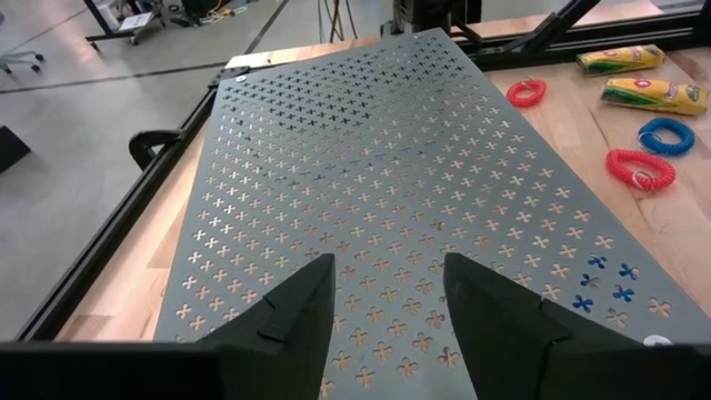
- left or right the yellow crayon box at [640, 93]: right
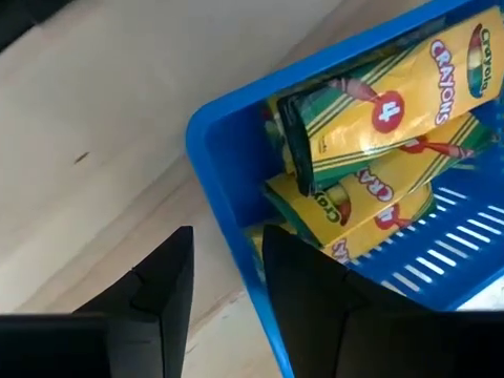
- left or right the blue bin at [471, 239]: right
